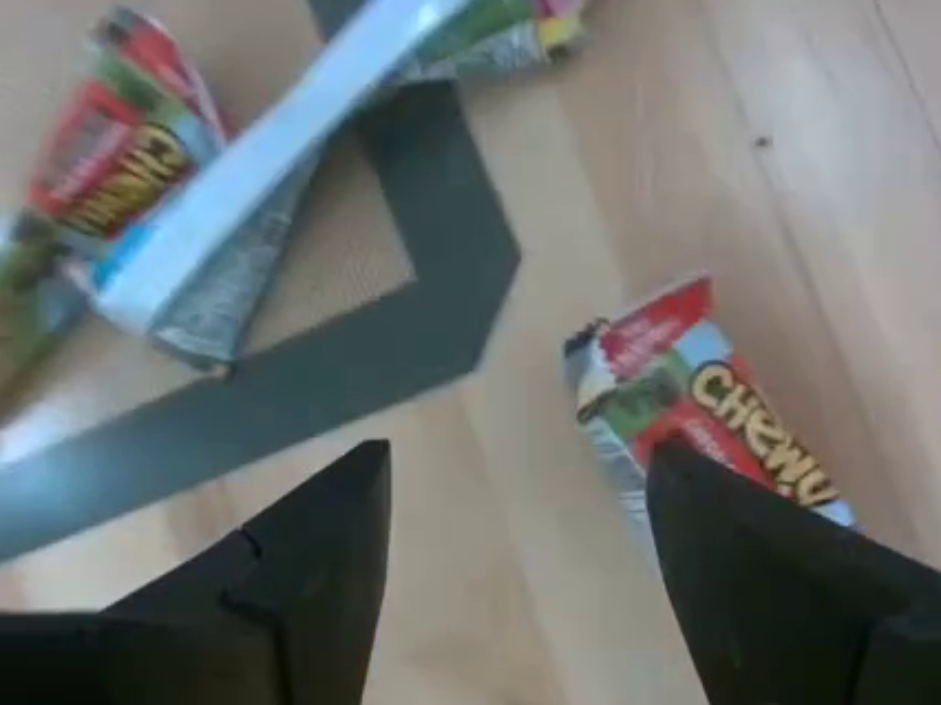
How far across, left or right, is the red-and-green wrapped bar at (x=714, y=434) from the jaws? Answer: Right: 0.038 metres
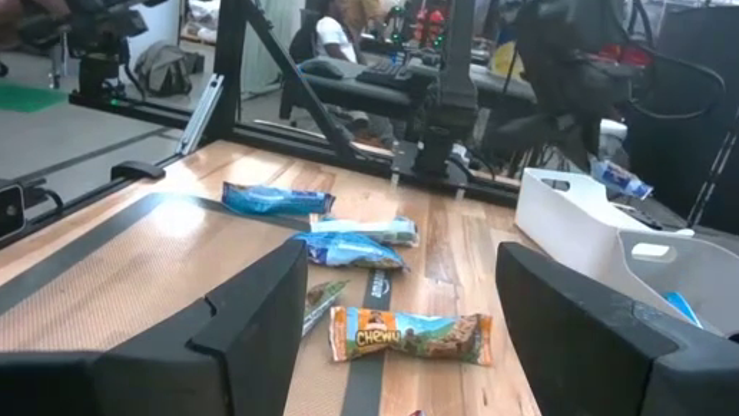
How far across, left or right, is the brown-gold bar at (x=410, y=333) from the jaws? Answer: Right: 0.027 metres
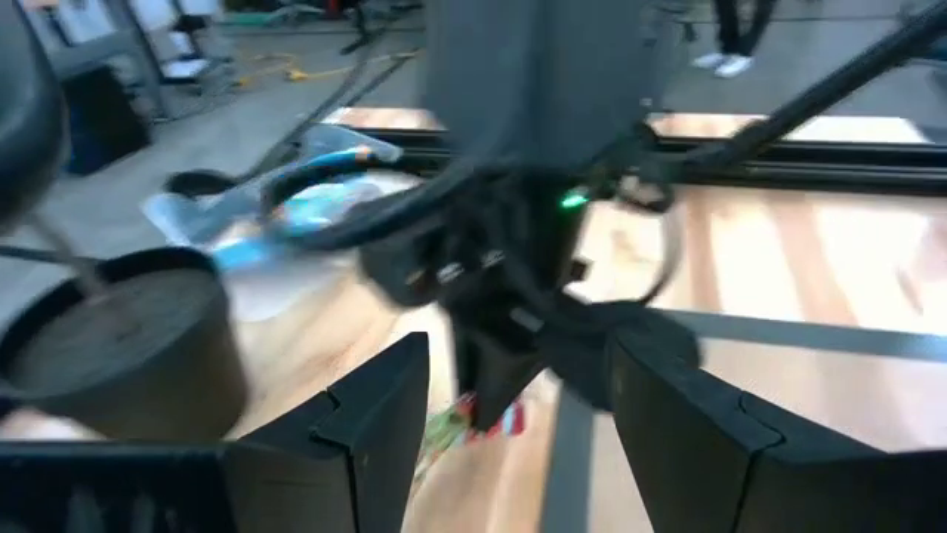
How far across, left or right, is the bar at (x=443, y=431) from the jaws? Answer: Left: 0.029 metres
